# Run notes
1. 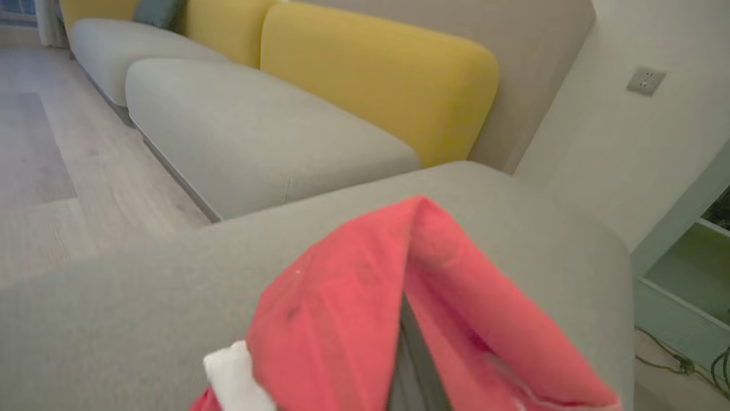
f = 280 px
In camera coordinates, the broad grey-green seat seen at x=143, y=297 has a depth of 26.5 centimetres.
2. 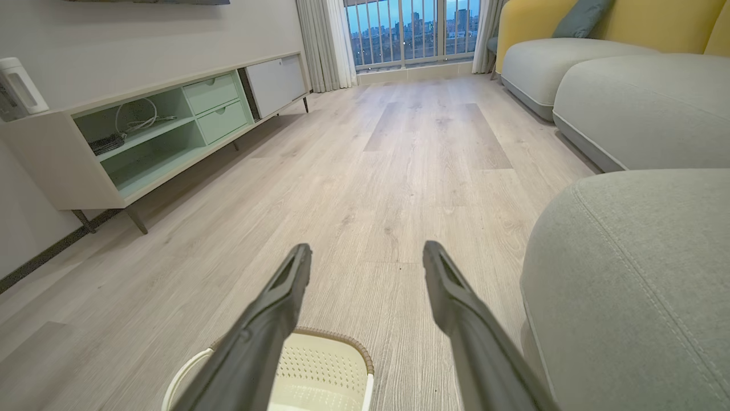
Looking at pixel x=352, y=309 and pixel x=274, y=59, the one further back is pixel x=274, y=59.
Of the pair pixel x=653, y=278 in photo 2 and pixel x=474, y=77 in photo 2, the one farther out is pixel x=474, y=77 in photo 2.
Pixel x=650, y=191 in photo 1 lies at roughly 95.1 centimetres from the camera.
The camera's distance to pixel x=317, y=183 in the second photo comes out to 140.2 centimetres.
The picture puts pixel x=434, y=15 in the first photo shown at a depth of 114.6 centimetres.
